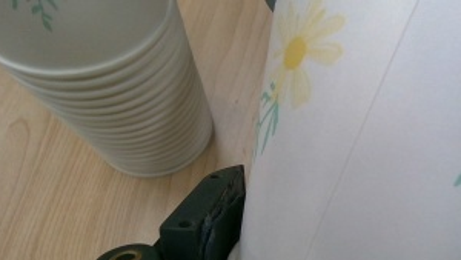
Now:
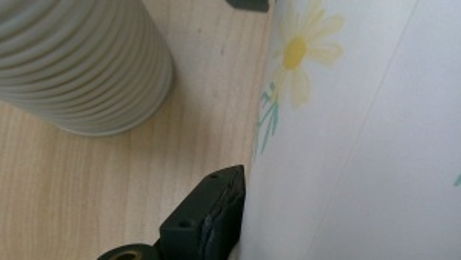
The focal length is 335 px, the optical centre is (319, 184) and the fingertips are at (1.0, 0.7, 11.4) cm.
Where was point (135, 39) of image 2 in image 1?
[187, 96]
